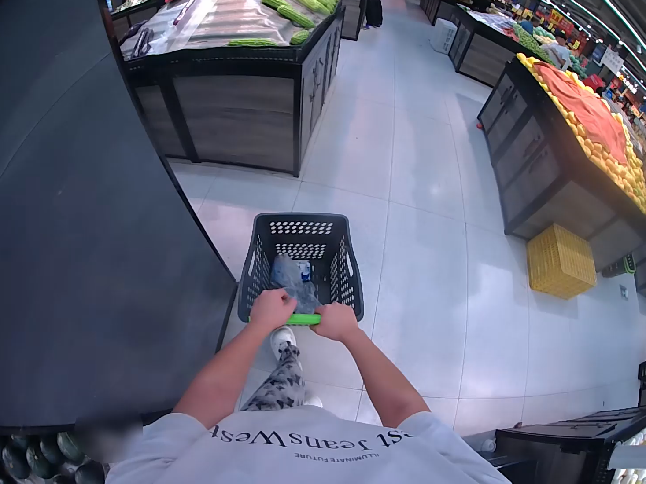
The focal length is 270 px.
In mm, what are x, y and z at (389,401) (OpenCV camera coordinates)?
(104, 245, 358)

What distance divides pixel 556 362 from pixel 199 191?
119.33 inches

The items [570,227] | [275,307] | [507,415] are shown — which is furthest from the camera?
[570,227]

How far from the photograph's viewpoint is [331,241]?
125.6 centimetres

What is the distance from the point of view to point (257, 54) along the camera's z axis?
1.064 m

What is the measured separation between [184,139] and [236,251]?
2.923 ft

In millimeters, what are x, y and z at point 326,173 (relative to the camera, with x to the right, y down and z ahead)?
(23, -480, 1844)

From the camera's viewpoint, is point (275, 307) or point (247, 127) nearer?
point (275, 307)

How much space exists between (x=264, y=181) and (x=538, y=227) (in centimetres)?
207.0

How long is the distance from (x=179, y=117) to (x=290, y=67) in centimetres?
89.2

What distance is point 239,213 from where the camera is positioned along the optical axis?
68.82 inches

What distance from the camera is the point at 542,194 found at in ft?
4.673

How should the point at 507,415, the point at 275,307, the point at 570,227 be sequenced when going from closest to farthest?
the point at 275,307, the point at 507,415, the point at 570,227

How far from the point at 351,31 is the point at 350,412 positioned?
4.365 metres

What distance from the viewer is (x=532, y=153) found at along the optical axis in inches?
59.24

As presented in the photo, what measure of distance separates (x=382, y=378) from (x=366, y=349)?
8.3cm

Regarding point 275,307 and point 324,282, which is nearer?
point 275,307

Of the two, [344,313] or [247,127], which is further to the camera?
[247,127]

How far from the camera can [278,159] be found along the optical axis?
1.615 metres

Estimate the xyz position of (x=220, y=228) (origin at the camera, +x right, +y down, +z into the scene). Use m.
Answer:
(-0.696, -0.099, 1.753)

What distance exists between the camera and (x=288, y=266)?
1356 millimetres

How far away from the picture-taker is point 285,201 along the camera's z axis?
5.703 ft

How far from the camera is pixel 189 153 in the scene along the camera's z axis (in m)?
1.746
